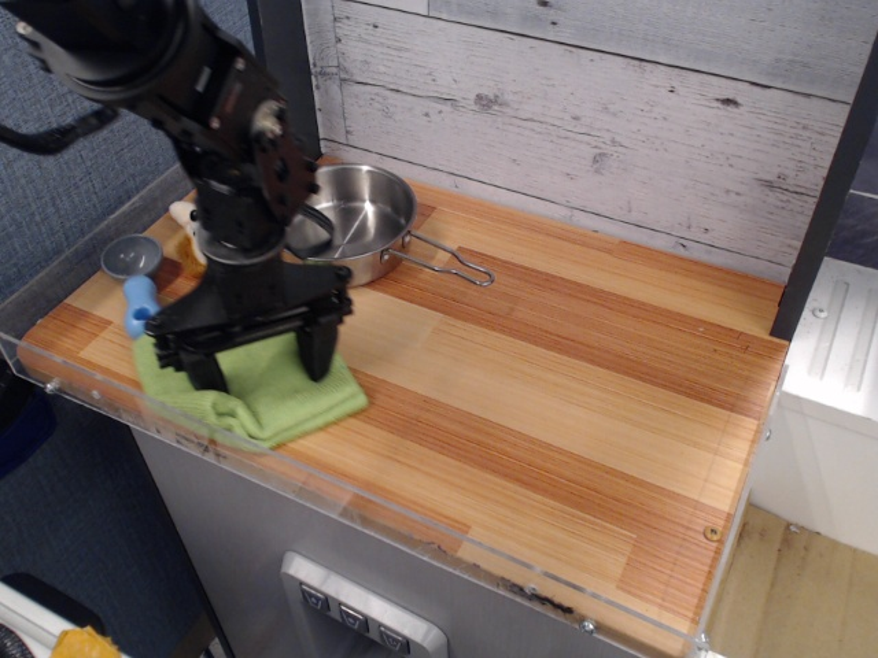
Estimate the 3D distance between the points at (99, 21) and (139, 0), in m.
0.019
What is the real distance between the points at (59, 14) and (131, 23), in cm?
1.9
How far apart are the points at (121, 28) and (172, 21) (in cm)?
1.9
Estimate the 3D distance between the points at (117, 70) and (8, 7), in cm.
3.2
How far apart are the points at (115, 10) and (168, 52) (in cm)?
2.2
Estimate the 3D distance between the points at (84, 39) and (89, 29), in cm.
0.9
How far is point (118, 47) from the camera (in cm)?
23.7
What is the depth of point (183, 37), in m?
0.248
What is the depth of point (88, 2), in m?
0.214
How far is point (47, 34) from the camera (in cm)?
23.5
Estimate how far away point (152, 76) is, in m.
0.249
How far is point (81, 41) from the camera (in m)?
0.236
